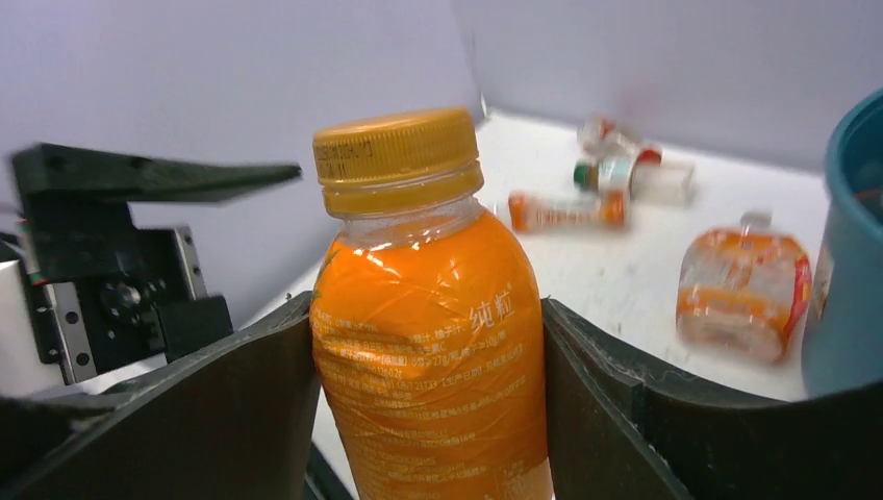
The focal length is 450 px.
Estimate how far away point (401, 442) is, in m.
0.103
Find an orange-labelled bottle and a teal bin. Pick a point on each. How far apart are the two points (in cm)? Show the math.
Orange-labelled bottle: pixel (427, 320), depth: about 9.6 cm
Teal bin: pixel (844, 320), depth: about 29.5 cm
Gap across the image: about 27.3 cm
Depth gap = 29.5 - 9.6 = 19.9 cm
Straight-line distance = sqrt(gap across the image^2 + depth gap^2) = sqrt(27.3^2 + 19.9^2) = 33.8 cm
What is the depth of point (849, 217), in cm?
25.2
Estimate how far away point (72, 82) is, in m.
0.569
